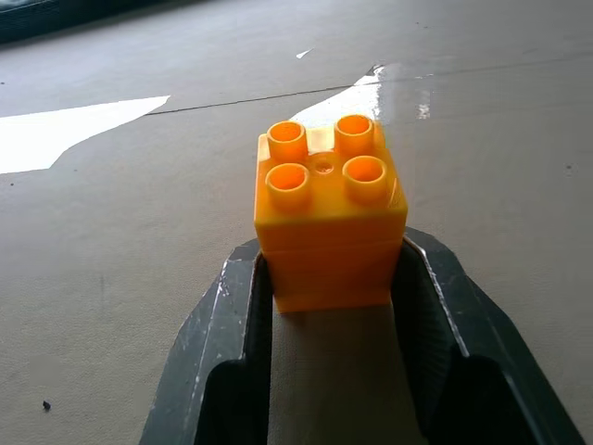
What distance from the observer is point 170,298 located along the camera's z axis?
0.110 meters

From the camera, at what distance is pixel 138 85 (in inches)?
9.52

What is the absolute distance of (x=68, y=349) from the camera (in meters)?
0.104

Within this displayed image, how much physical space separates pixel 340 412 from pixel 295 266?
34 mm

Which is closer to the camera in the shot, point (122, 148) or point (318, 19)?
point (122, 148)

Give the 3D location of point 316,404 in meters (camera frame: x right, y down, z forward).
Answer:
(0.004, 0.041, 0.082)

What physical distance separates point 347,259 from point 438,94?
0.131 m

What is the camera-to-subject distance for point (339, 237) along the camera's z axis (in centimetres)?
7.8

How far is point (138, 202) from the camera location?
5.99 inches

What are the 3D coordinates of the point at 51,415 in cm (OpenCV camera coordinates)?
(-6.2, 4.9, 9.1)

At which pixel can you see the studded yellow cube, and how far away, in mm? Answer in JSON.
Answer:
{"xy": [326, 216], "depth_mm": 75}

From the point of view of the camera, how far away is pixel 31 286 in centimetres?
12.7

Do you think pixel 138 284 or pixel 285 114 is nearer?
pixel 138 284

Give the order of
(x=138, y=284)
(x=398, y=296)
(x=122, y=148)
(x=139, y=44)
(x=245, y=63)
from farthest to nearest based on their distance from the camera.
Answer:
(x=139, y=44), (x=245, y=63), (x=122, y=148), (x=138, y=284), (x=398, y=296)

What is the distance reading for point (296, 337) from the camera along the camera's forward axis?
0.092 meters

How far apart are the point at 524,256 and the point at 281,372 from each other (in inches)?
2.90

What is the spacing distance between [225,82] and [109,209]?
112mm

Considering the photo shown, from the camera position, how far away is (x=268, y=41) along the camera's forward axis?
265mm
